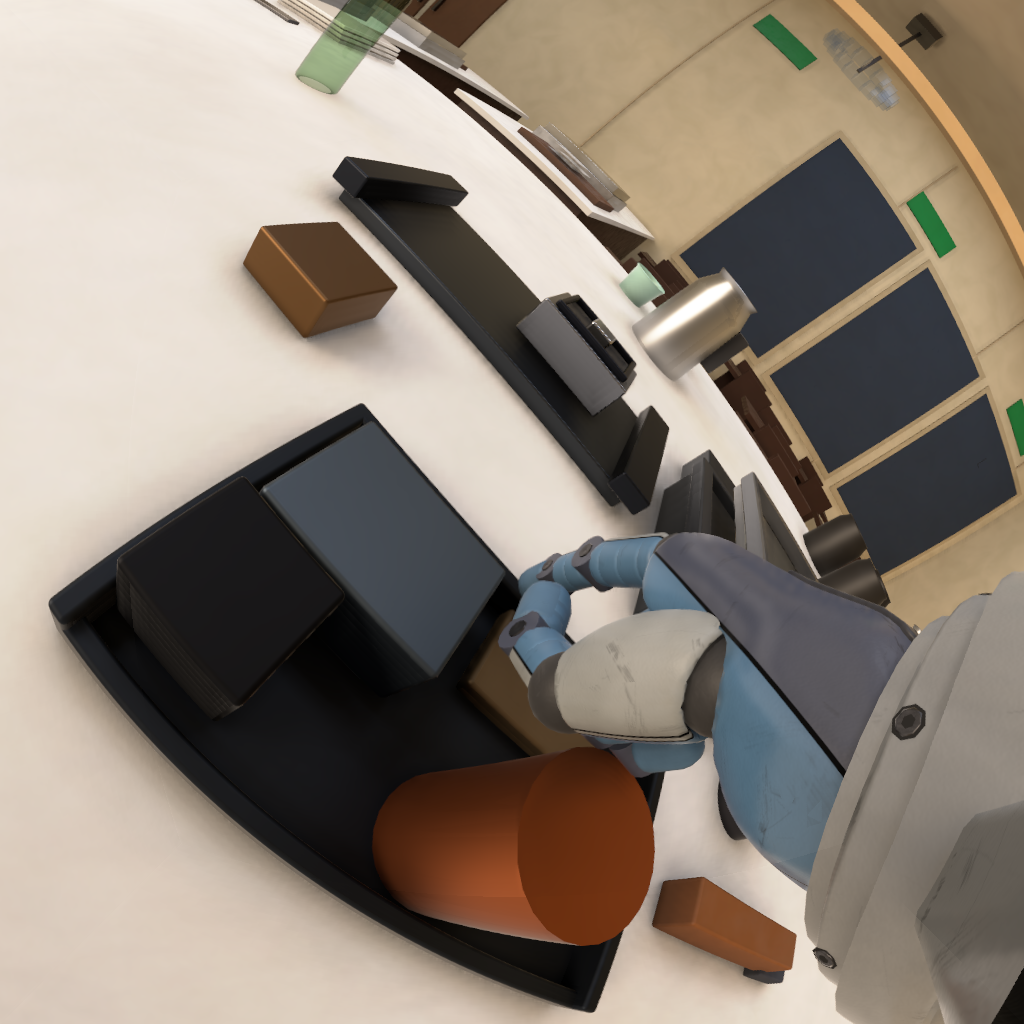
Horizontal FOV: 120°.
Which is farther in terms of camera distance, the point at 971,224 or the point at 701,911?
the point at 971,224

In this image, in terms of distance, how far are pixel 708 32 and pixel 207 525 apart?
5.298 metres

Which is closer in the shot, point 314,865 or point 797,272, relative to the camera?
point 314,865

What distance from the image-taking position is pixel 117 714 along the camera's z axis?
9.4 centimetres

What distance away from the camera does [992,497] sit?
3.469 meters

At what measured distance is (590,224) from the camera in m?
2.069

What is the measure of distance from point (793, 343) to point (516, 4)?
4382 millimetres

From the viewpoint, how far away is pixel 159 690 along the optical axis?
0.336 feet

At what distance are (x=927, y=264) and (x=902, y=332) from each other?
0.728 meters

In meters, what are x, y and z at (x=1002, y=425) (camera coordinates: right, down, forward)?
(4.991, -0.880, 3.138)

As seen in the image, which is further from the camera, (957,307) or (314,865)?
(957,307)

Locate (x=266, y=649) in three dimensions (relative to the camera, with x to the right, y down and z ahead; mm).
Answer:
(-57, 32, 101)

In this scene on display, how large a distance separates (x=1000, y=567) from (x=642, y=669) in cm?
579.6

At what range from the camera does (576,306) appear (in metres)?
0.364

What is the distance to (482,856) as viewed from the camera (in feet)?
0.294

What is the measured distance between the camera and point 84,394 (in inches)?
4.79

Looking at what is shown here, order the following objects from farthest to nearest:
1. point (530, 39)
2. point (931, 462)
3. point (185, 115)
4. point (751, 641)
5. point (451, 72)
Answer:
point (931, 462) > point (530, 39) > point (451, 72) > point (185, 115) > point (751, 641)

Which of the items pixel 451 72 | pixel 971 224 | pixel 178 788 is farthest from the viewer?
pixel 971 224

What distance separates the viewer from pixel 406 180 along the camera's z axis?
313 millimetres

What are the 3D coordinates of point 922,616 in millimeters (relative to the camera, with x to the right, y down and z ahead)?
(4195, 1068, 3695)

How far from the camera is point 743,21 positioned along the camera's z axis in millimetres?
2421

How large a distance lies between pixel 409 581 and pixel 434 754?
64mm

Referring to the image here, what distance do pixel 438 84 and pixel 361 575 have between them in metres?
3.378
